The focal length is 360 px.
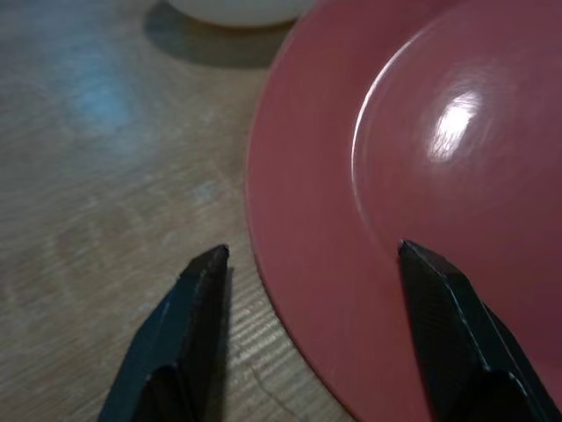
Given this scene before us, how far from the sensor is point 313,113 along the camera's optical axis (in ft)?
0.41

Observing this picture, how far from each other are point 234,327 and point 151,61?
0.476 feet

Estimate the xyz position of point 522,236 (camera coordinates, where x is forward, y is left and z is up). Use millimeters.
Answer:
(107, -71, -7)

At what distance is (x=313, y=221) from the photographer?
11.0 cm

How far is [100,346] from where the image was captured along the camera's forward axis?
4.15 inches

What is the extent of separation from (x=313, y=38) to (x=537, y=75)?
0.253 ft

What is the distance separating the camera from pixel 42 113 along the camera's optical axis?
0.16m

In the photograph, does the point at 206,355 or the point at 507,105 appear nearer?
the point at 206,355

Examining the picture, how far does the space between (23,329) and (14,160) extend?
0.242 ft

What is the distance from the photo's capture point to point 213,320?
0.09 m

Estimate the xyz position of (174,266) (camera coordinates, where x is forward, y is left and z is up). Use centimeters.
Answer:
(12.0, 3.8, -1.8)

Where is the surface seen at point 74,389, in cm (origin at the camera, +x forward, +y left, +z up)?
(9.9, 5.9, -5.0)

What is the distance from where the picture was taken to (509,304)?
0.329 feet

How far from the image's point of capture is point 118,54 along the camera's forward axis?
0.19 meters

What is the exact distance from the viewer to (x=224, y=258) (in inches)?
4.18

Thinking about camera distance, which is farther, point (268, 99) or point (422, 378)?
point (268, 99)

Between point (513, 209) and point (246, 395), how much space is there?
0.316ft

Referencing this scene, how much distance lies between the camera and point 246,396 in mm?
99

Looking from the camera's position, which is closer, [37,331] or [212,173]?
[37,331]

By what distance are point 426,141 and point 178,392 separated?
0.10 metres

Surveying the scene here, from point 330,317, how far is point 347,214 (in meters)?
0.04
